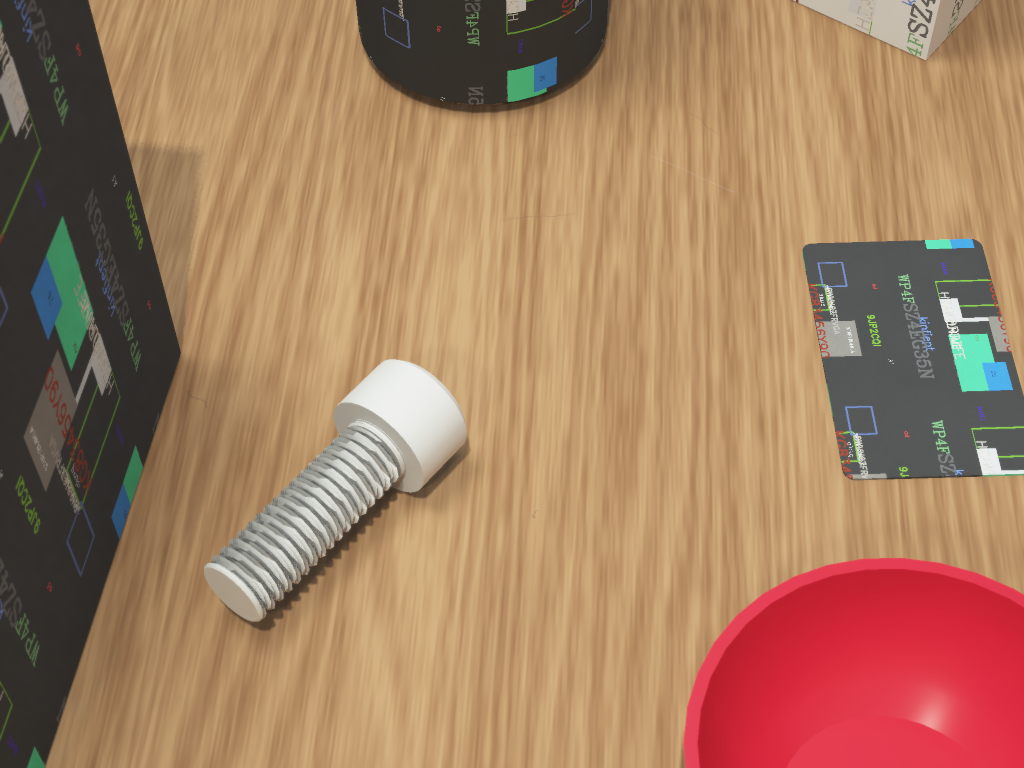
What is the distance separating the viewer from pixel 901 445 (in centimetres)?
45.6

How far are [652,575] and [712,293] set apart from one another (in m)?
0.099

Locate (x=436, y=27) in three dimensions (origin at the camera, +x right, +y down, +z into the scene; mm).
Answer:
(-23, -109, 512)

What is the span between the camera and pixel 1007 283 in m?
0.493

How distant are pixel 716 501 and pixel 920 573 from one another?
2.81 inches

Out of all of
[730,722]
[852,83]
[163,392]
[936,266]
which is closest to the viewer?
[730,722]

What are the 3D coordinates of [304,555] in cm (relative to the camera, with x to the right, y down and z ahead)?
(-5.2, 4.3, 41.6)

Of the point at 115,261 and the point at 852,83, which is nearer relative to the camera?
the point at 115,261

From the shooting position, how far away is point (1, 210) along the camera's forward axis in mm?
343

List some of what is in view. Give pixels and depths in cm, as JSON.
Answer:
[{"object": "bolt", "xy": [342, 483], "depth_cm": 42.4}]

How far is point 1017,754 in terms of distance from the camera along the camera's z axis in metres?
0.391

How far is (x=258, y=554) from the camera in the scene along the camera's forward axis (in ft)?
1.347

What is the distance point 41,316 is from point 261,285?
0.426 feet

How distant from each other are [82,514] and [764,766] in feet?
0.574

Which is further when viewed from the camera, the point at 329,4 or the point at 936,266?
the point at 329,4

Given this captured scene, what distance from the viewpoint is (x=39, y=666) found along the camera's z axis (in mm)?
390

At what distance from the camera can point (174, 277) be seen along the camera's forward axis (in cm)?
49.8

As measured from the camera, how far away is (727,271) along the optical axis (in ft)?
1.631
